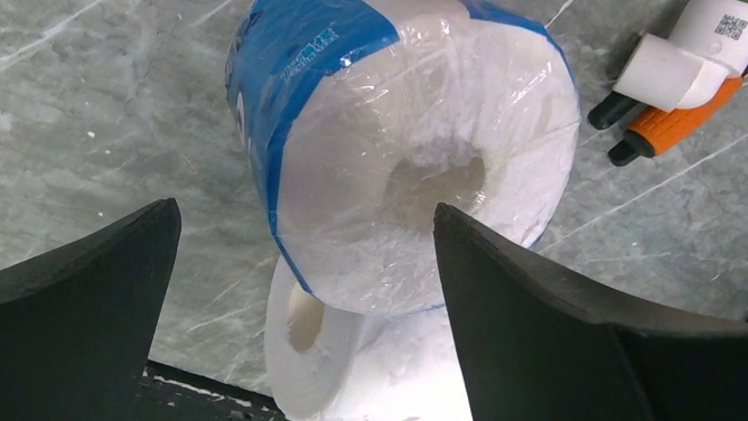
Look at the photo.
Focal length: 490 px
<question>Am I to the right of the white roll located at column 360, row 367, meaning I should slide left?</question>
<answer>No.</answer>
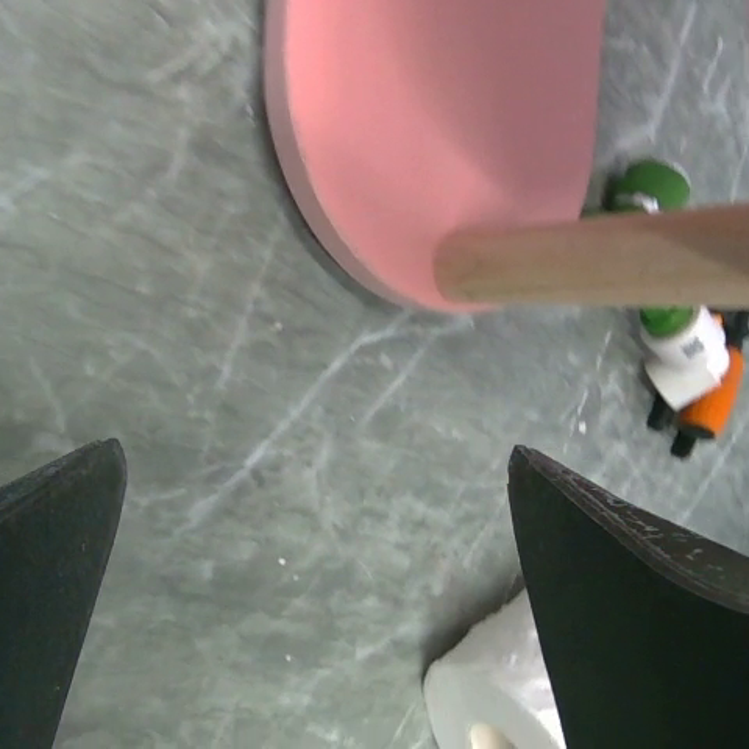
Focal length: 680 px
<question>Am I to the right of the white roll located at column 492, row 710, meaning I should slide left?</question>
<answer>No.</answer>
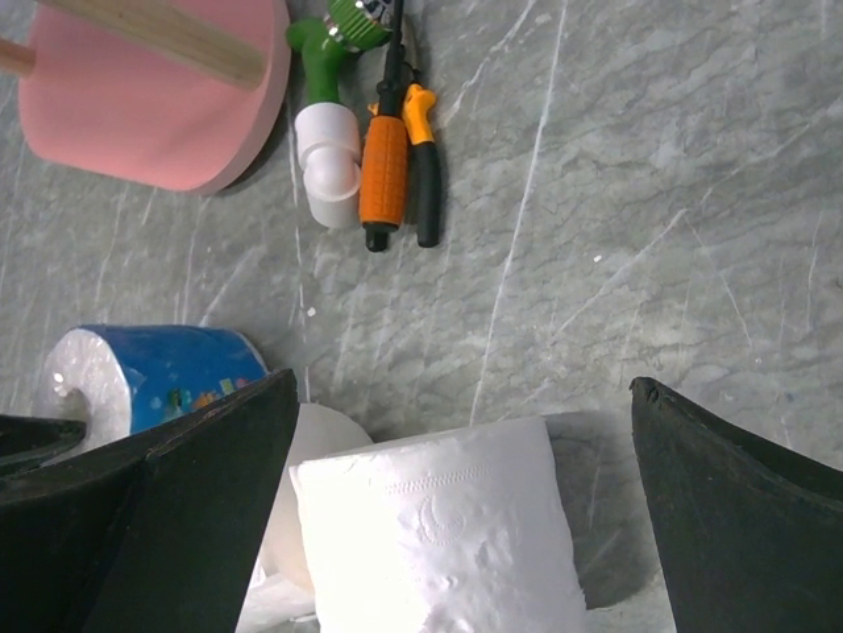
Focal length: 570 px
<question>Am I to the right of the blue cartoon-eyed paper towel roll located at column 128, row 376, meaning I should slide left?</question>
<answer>Yes.</answer>
